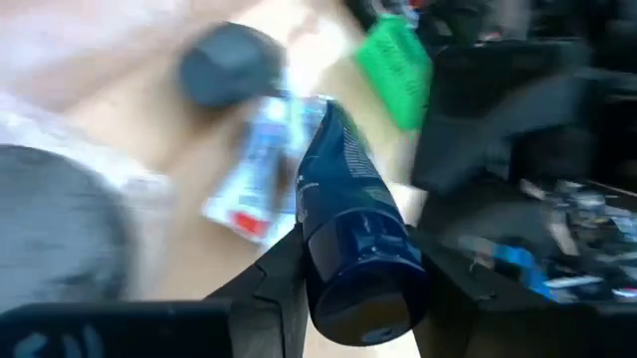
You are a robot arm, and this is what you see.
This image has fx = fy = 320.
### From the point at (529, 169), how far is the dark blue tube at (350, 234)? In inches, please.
4.7in.

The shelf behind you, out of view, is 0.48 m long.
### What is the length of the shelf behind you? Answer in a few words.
0.48 m

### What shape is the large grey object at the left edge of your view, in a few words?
Round, like a disc

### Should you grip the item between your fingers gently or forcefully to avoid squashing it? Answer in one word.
Gently

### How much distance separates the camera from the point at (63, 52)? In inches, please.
5.8in.

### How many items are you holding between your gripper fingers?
You are holding one item.

